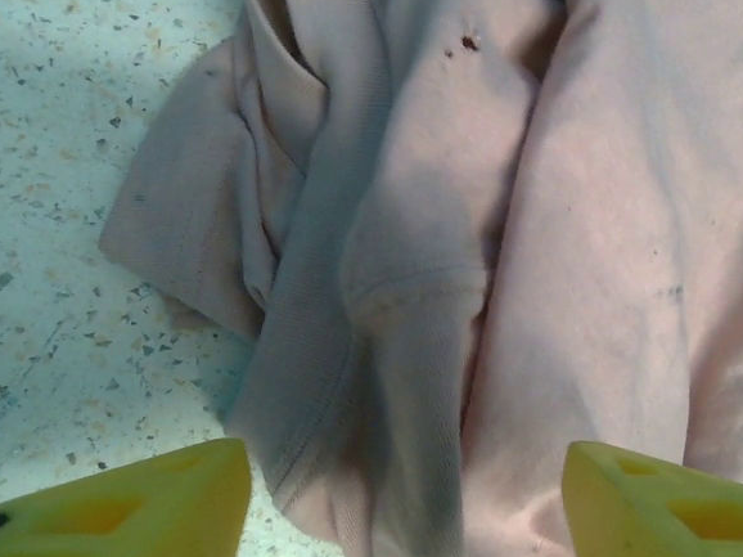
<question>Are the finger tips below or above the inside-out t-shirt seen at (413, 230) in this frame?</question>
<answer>Below</answer>
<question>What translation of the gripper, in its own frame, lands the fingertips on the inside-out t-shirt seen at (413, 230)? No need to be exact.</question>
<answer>Right 1mm, up 33mm, forward 34mm</answer>
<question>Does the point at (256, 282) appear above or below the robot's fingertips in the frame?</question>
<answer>Above</answer>
